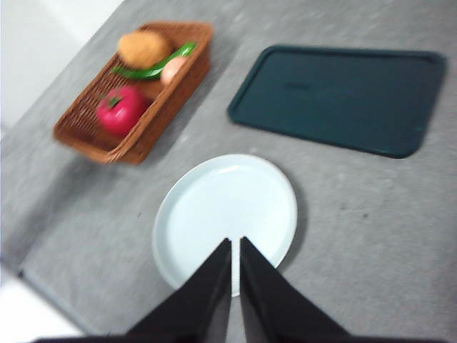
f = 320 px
how far left-right is the white plate at (x=225, y=219) relative to the hand Left by 1.2 centimeters
how far do I still have to push forward to be even with the white plate at (x=225, y=219) 24.9 centimeters
